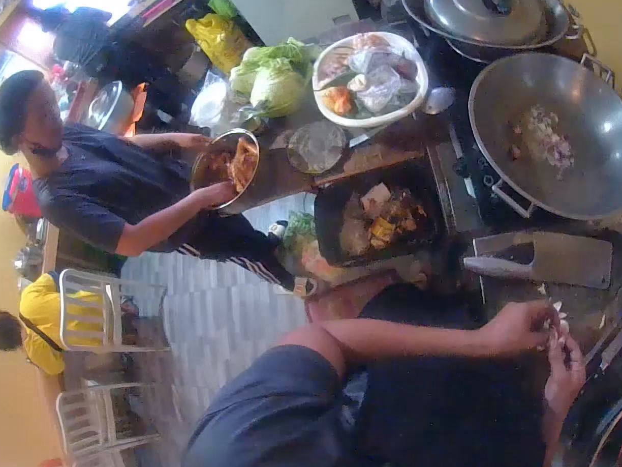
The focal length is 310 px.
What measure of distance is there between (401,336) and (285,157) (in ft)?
2.19

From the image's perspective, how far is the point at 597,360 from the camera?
0.32 meters

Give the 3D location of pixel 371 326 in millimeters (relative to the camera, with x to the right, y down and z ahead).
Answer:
(80, 122, 394)

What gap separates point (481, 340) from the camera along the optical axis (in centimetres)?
34.2

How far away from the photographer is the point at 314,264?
1434mm

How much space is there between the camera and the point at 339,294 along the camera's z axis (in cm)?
151.2

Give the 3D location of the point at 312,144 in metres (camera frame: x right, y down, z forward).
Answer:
(0.001, -0.258, 0.887)

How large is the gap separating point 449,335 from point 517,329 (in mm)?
97

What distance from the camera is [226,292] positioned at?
1.71m

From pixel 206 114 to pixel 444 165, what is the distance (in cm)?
73.5

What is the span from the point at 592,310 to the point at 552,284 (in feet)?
0.33

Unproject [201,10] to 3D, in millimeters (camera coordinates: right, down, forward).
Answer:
(-833, -1649, 1775)

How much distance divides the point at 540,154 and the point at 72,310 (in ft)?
6.18

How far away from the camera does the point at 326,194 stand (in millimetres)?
1199

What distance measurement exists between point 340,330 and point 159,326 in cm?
190.0

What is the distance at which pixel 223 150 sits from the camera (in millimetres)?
965

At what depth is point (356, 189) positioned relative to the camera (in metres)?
1.17

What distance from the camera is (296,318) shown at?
1.52 metres
